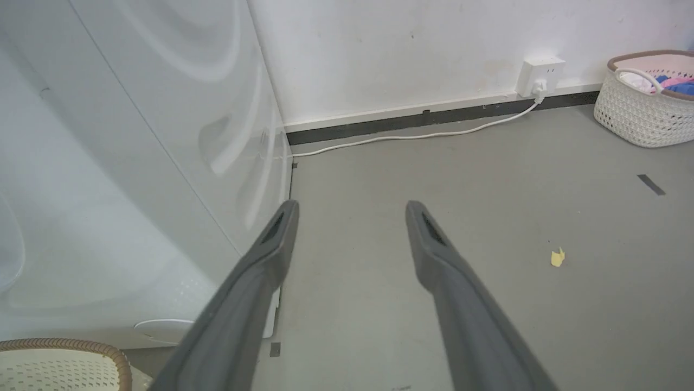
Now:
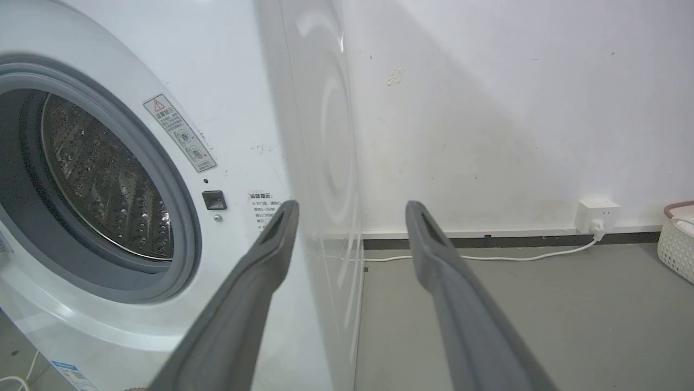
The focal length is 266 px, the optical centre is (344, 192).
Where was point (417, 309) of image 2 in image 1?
[352, 198]
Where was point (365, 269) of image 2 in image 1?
[293, 165]
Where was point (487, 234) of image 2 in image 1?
[425, 109]
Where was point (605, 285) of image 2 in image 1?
[542, 148]
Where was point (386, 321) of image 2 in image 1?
[319, 216]
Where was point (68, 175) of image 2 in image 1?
out of view
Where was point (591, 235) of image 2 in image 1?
[531, 100]
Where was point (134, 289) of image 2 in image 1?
out of view
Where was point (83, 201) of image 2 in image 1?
out of view
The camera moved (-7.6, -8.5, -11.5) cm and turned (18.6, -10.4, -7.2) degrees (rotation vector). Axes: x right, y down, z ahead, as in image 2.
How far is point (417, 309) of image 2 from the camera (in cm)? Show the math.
Same point in image 1: (352, 198)
Lens distortion: small
Without the rotation = (352, 198) rotated by (-18.6, 10.4, 7.2) degrees = (397, 294)
Disparity in x = 397 - 417 = -20 px
Pixels from centre = 397 - 344 = 53 px
Depth = (focal length * move right - pixels from centre * move ahead) / disparity = (266 * (-7.6) - 53 * (-11.5)) / (-20) = (-2021.6 - (-609.5)) / (-20) = -1412.1 / (-20) = 70.6 cm
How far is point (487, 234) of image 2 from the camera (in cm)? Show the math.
Same point in image 1: (425, 109)
Lens distortion: small
Without the rotation = (425, 109) rotated by (-18.6, 10.4, 7.2) degrees = (482, 209)
Disparity in y = 209 - 234 = -25 px
Pixels from centre = 209 - 192 = 17 px
Depth = (focal length * move down - pixels from centre * move ahead) / disparity = (266 * (-8.5) - 17 * (-11.5)) / (-25) = (-2261 - (-195.5)) / (-25) = -2065.5 / (-25) = 82.6 cm
